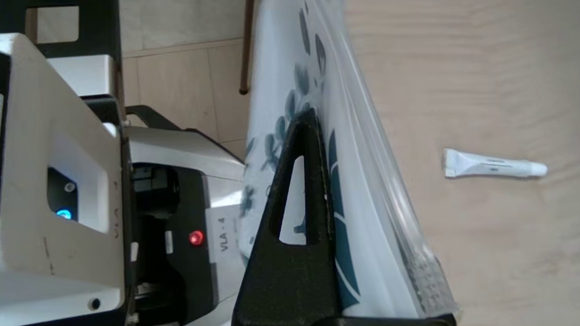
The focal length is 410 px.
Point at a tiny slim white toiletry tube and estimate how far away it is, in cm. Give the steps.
Pixel: (463, 164)
Opposite edges: (444, 163), (539, 163)
Size in the image = 539 − 444 = 95 px
True size ≈ 7.1 cm
Distance = focal length × true size / size in the image = 410 × 7.1 / 95 = 30.6 cm
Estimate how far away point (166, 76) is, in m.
1.160
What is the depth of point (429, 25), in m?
0.338
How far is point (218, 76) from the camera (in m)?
1.166
